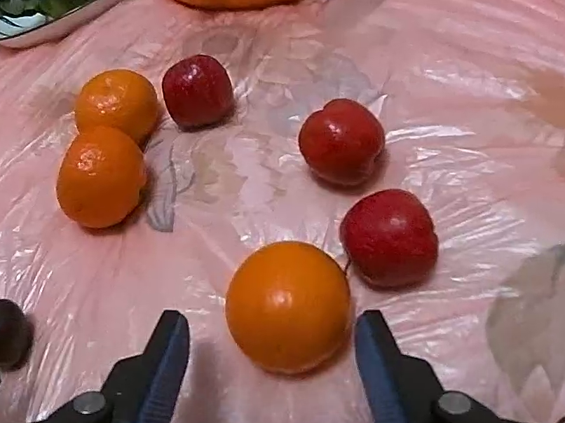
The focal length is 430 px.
If a vertical line swept across the image from left to right, which would it hit last: the red apple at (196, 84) or the red fruit at (387, 232)?
Answer:
The red fruit.
Does the red apple come after or before the image centre in a right-to-left scan?
Answer:
After.
If the gripper ignored the item closer to the image's top edge, which of the red apple or the red fruit at (387, 232) would it pick?
Answer:
The red fruit.
On a slide of this picture viewed from its printed side, which way from the orange at (289, 295) is the red fruit at (387, 232), left or right?
Answer:
Right.
With equal real widths, which would appear narrower in the image: the red apple or the orange at (289, 295)?
Answer:
The red apple.
